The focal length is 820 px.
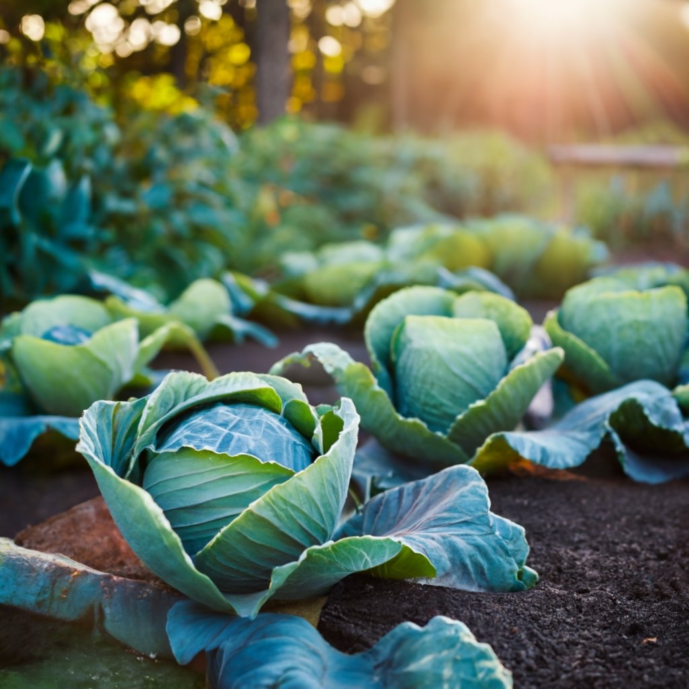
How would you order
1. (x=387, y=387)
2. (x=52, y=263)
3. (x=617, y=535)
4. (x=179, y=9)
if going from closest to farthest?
(x=617, y=535) < (x=387, y=387) < (x=52, y=263) < (x=179, y=9)

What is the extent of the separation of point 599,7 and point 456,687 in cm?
1689

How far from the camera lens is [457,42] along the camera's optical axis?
635 inches

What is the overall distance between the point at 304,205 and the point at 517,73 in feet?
37.7

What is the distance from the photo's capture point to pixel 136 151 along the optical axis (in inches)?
154

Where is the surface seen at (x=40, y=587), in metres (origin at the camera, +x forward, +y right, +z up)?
(1.44, -0.53, -0.42)

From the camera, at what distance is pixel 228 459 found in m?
1.35

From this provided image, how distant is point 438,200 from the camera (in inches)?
294

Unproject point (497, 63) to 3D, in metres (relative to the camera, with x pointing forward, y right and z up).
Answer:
(16.28, 3.03, 5.55)

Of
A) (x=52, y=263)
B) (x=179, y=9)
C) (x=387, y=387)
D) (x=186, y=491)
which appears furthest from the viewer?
(x=179, y=9)

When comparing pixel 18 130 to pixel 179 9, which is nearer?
pixel 18 130

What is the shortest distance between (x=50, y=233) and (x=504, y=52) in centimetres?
1465

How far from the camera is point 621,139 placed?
13383mm

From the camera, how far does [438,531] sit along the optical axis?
146cm

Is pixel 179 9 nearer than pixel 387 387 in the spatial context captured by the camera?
No

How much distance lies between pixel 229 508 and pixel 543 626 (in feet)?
1.82

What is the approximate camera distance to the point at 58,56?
371cm

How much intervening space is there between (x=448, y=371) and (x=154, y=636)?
939 millimetres

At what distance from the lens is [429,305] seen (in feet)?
7.43

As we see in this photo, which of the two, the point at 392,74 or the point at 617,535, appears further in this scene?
the point at 392,74

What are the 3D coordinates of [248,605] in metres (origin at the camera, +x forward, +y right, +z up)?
(1.33, -0.16, -0.42)

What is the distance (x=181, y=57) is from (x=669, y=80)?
1043 centimetres

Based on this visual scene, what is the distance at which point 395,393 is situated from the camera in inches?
84.2
